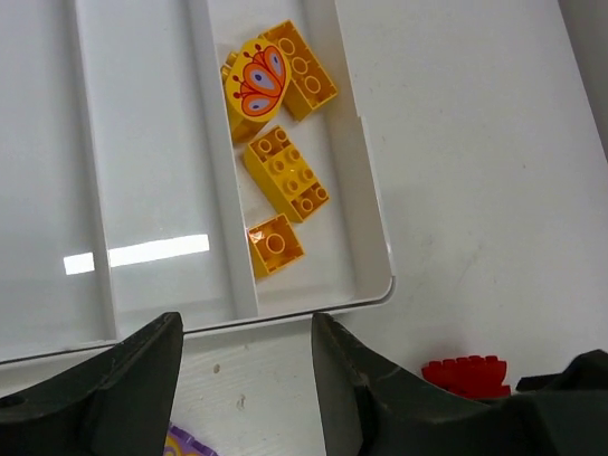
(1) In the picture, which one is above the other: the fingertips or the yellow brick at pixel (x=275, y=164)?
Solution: The yellow brick at pixel (x=275, y=164) appears above the fingertips in the picture.
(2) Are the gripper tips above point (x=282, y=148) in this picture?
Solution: No.
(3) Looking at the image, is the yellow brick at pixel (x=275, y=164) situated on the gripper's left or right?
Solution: Right, judging by the image.
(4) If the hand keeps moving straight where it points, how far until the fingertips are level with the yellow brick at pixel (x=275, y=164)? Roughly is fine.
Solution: 16 centimeters more.
